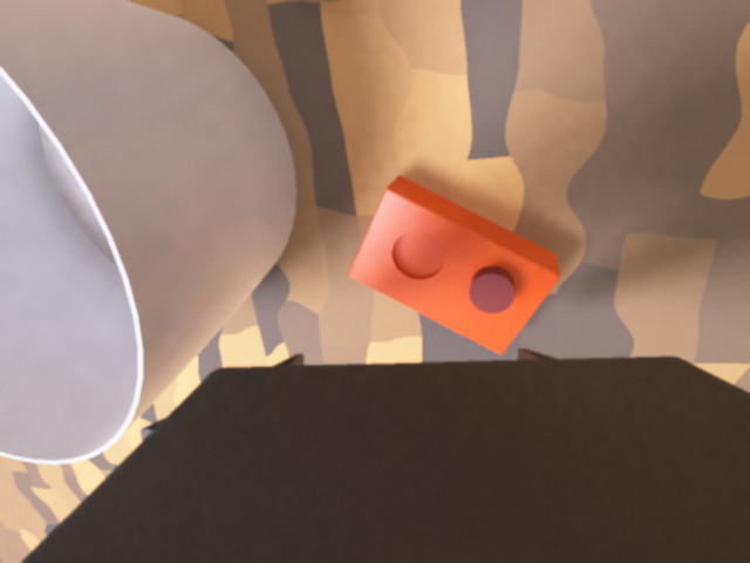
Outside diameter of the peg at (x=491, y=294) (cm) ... 1.6 cm
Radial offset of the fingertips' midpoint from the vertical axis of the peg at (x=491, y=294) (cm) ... 3.1 cm
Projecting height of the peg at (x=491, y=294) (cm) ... 0.7 cm
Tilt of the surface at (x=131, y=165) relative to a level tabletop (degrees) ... 88 degrees
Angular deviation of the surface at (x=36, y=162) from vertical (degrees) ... 6 degrees
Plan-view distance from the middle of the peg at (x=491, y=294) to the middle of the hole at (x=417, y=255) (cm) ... 3.0 cm
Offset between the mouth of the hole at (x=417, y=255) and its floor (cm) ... 0.4 cm
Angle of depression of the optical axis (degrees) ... 59 degrees
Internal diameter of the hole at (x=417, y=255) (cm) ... 2.0 cm
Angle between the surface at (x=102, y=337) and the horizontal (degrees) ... 85 degrees
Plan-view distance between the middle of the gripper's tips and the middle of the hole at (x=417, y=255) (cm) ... 2.8 cm
